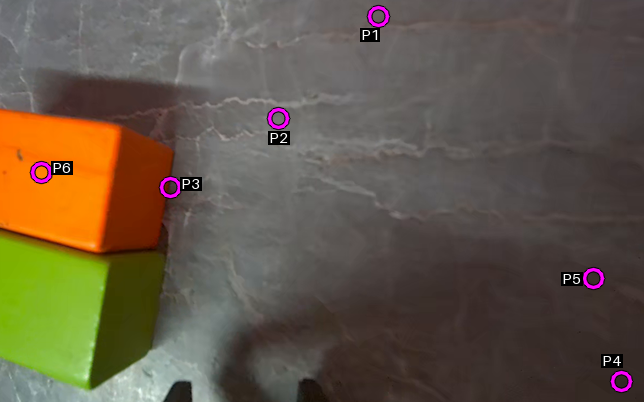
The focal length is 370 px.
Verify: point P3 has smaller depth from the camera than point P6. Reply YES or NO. NO.
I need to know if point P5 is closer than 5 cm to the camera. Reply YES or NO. NO.
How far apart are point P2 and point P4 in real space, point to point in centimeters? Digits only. 9.9
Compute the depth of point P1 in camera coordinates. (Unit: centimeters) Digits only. 10.9
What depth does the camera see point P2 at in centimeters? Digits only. 10.8
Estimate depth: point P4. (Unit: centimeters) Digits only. 9.9
